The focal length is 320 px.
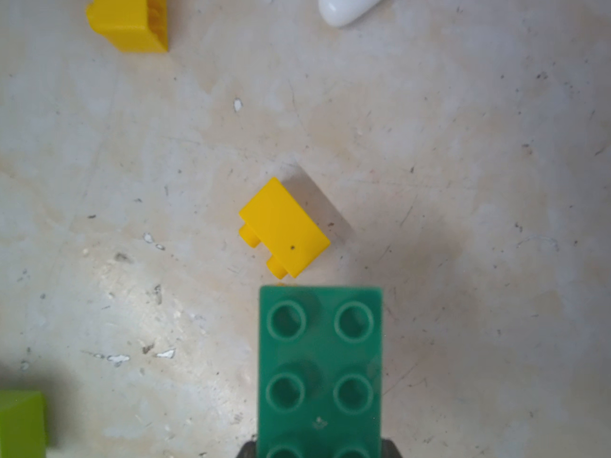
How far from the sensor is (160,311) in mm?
128

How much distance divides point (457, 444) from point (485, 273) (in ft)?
0.21

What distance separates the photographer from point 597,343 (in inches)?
4.49

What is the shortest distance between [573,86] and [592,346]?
91 mm

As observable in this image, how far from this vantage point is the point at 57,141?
0.427 feet

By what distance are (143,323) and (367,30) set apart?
0.13 m

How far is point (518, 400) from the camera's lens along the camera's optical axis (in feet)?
0.38

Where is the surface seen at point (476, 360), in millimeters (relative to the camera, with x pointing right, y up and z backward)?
(67, -48, -118)

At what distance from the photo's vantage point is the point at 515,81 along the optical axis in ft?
0.38

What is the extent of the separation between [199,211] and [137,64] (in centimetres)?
5.4

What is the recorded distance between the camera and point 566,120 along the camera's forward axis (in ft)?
0.38

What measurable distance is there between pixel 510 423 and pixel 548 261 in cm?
6.2

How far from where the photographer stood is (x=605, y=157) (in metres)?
0.11

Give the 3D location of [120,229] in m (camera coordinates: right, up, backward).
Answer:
(-0.072, -0.001, -0.129)

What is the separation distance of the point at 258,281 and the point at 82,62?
9.9 cm

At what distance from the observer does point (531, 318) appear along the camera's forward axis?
116mm

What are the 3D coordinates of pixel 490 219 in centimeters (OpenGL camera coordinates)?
(7.0, 0.3, -11.7)

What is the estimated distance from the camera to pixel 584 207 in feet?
0.38
